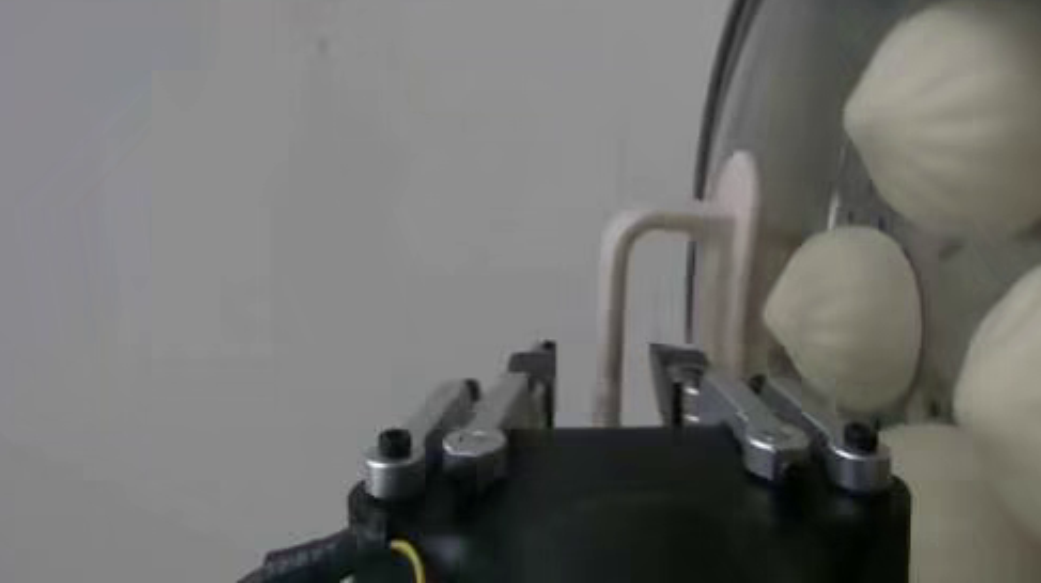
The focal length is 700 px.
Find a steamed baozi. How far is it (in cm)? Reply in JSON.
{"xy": [841, 314], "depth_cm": 27.9}
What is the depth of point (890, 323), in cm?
27.0
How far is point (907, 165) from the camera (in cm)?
22.7
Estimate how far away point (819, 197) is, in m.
0.32
